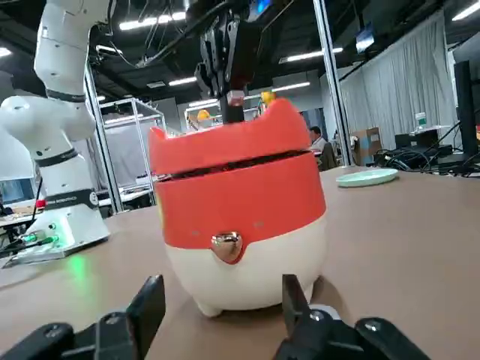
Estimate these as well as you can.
In this picture, the lid located at (279, 131) is left of the gripper or right?
(A) left
(B) right
B
How far is the lid located at (279, 131) from the tool's pointing line, up or down, in the wrist camera image?
(A) down: 85 mm
(B) up: 85 mm
B
Advance the TCP 160 mm along its approach direction: would it remain short of the lid located at (279, 131)?
(A) Yes
(B) No
B
